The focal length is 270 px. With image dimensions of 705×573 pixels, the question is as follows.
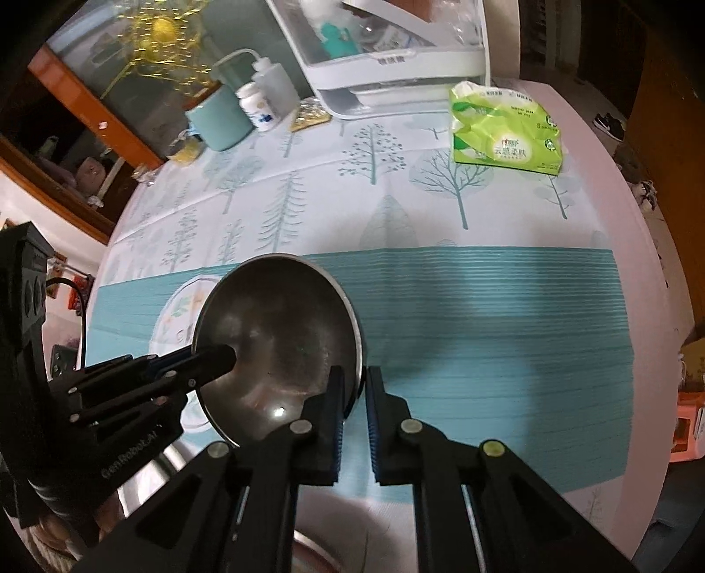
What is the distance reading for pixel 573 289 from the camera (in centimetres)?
18.7

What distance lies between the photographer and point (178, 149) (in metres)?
0.454

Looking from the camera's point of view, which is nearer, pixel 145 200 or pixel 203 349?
pixel 203 349

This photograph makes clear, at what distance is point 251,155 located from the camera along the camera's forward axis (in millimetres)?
394

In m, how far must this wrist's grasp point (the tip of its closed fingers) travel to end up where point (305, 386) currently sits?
0.035

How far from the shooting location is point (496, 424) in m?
0.176

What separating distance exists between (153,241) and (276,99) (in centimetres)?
36.1

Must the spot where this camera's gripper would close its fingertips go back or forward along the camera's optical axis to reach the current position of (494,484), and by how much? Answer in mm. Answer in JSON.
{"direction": "back", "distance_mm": 78}

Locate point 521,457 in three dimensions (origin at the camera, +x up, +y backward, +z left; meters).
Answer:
(-0.124, -0.159, -0.135)

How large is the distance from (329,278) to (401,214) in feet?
0.555

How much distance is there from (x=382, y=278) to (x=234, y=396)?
0.531 feet

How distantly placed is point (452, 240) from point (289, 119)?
1.298 ft

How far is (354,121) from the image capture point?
34.7 centimetres

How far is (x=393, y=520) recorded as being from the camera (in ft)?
0.559

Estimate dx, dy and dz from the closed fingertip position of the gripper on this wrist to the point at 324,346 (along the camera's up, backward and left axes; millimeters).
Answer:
(13, -16, 17)

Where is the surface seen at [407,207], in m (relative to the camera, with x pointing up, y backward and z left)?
(0.100, -0.265, -0.056)

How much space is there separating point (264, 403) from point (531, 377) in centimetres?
20.1

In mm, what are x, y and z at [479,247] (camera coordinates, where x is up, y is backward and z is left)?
(52, -228, -117)

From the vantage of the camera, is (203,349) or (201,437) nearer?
(203,349)

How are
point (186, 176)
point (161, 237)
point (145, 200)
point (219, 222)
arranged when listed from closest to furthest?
point (219, 222) < point (161, 237) < point (186, 176) < point (145, 200)

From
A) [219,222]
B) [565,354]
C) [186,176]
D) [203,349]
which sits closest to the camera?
[203,349]

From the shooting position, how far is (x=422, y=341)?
0.217 metres

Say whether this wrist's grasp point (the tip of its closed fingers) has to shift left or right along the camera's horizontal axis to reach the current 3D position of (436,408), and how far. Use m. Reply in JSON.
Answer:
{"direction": "right", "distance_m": 0.065}

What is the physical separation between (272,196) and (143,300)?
0.948ft

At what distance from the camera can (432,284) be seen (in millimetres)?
231

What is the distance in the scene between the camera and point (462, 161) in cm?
25.8

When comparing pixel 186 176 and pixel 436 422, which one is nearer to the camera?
pixel 436 422
